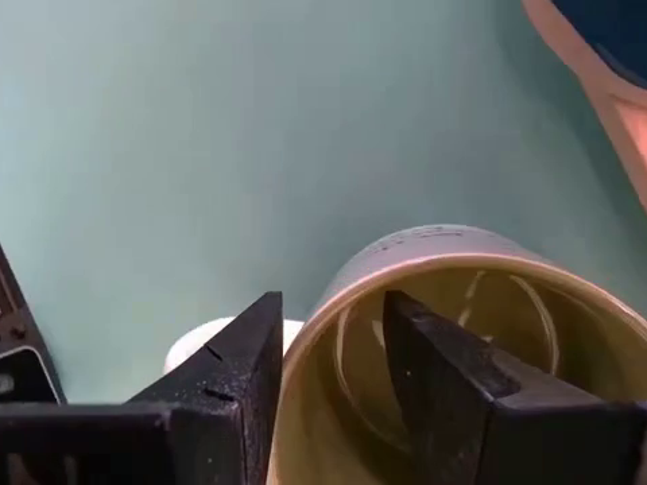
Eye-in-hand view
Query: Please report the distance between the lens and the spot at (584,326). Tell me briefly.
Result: Its depth is about 12.3 cm.
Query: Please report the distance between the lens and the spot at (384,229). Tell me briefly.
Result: Its depth is about 18.4 cm.
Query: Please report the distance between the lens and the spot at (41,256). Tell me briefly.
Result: Its depth is about 21.4 cm.
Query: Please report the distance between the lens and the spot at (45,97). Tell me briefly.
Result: Its depth is about 21.1 cm.
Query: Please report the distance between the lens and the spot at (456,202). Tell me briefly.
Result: Its depth is about 17.8 cm.
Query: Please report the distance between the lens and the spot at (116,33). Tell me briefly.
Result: Its depth is about 20.3 cm.
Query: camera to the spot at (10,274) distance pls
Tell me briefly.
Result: I'd estimate 21.7 cm.
